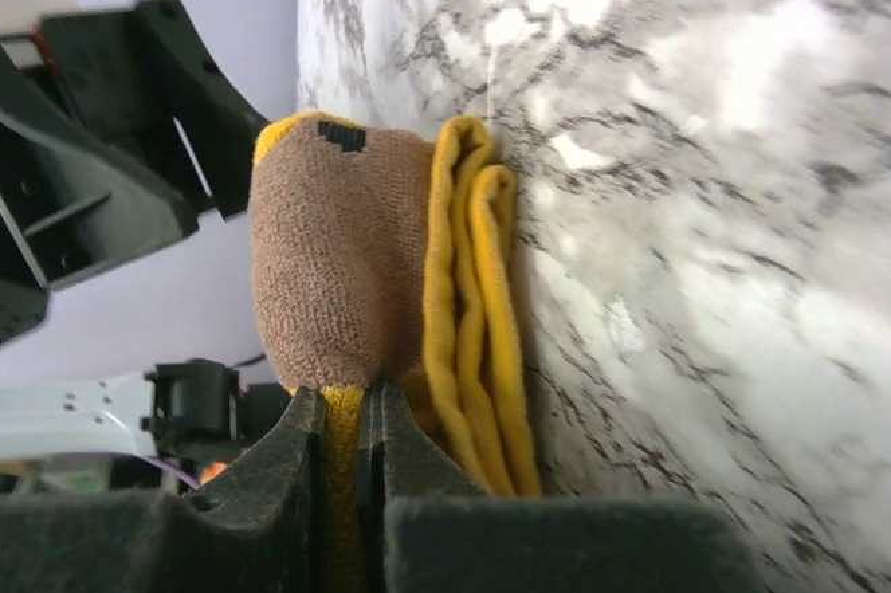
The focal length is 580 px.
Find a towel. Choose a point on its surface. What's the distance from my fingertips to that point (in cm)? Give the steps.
Where the fingertips would meet: at (354, 387), depth ≈ 14.9 cm
Towel: at (383, 207), depth ≈ 14.3 cm
Ahead = object depth - fingertip depth = 14.3 - 14.9 = -0.6 cm
Right of the fingertips ≈ 0.7 cm
Down from the fingertips ≈ -4.5 cm
Straight-line distance = sqrt(ahead^2 + right^2 + down^2) = sqrt((-0.6)^2 + 0.7^2 + (-4.5)^2) = 4.6 cm
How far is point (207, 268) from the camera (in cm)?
78.2
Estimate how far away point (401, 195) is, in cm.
14.3
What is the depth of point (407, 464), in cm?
8.7
